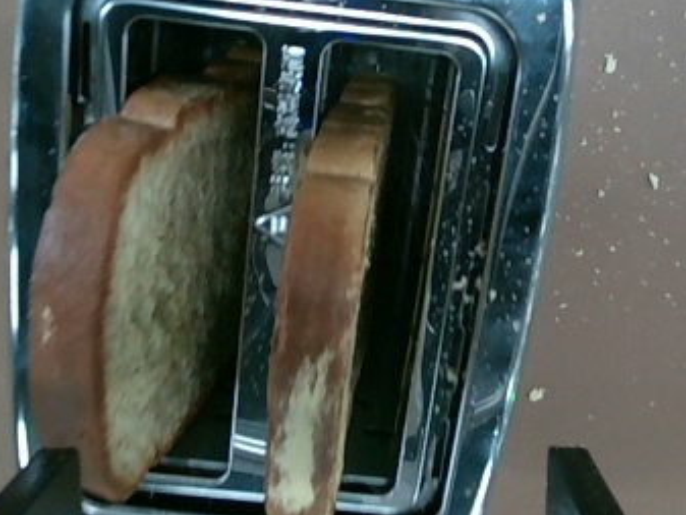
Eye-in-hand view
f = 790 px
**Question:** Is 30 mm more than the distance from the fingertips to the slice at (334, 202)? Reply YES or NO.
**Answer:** NO.

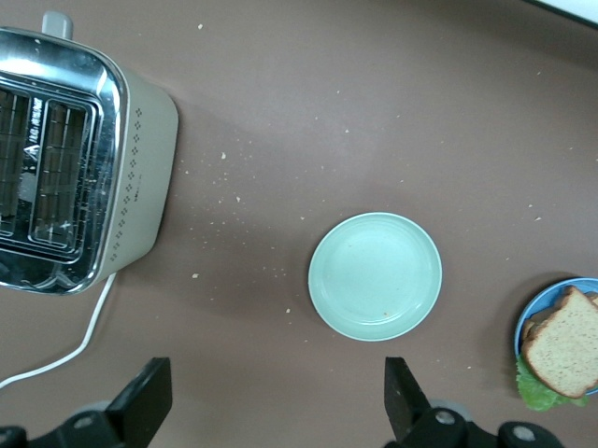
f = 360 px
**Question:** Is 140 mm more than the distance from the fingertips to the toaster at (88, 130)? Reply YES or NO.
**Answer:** NO.

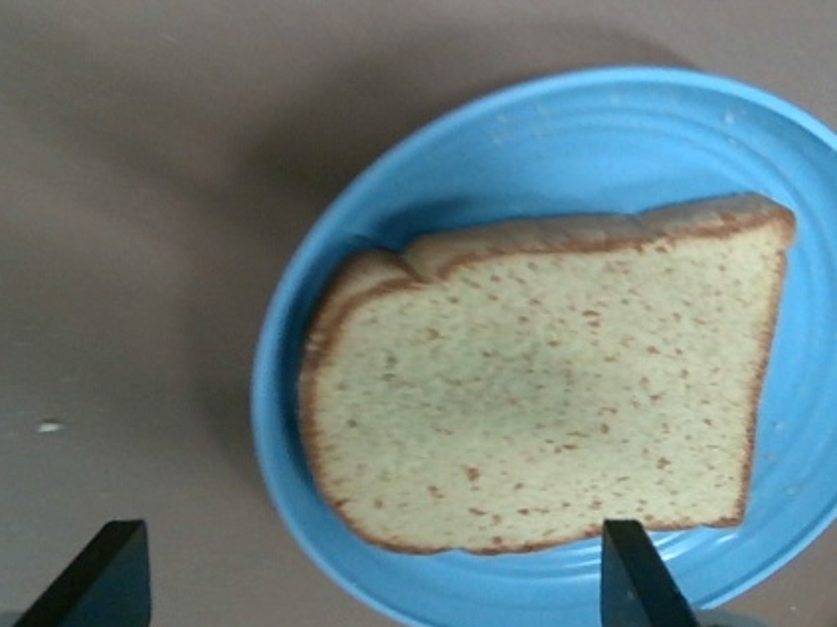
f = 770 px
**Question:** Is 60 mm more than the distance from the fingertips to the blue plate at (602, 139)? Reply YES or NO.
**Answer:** NO.

